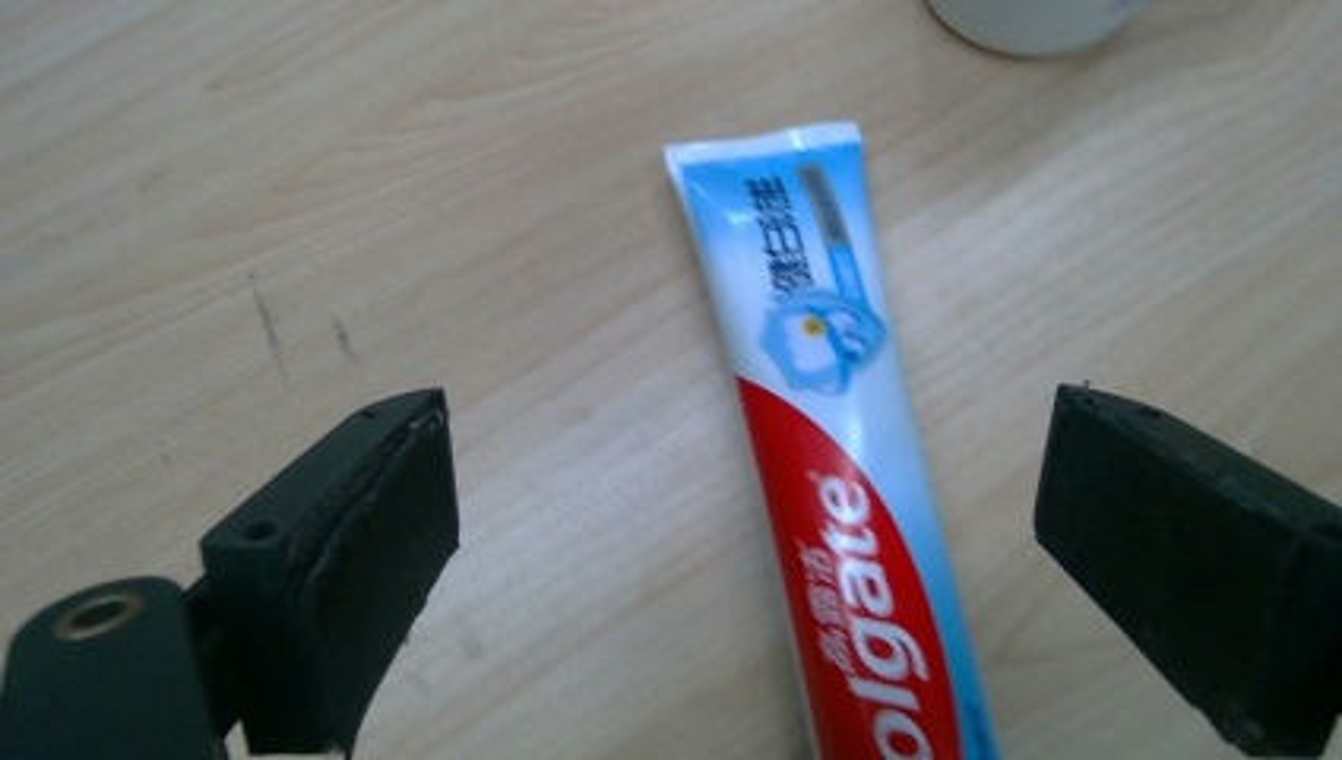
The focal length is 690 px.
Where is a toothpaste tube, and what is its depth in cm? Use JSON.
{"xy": [770, 188], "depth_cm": 19.5}
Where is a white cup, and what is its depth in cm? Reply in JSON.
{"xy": [1055, 30], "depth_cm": 19.6}
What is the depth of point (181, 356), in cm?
21.8
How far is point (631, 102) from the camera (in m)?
0.225
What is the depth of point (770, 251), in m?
0.184
